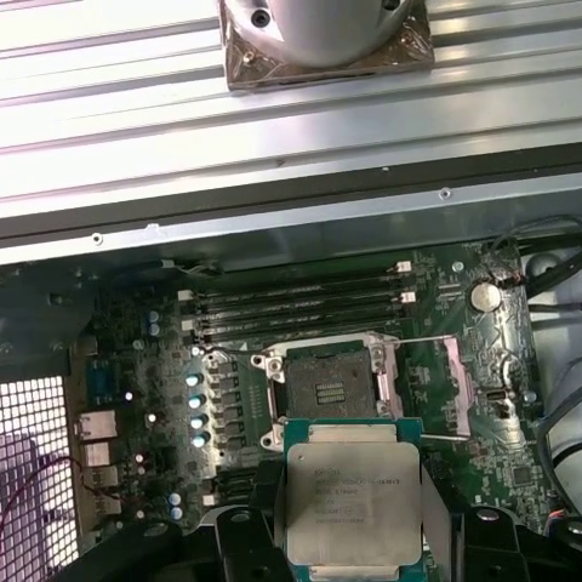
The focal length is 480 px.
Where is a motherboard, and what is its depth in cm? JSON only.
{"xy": [211, 357], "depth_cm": 33.1}
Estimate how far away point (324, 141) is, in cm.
36.6
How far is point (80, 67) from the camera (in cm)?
37.4
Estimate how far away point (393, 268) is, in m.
0.326
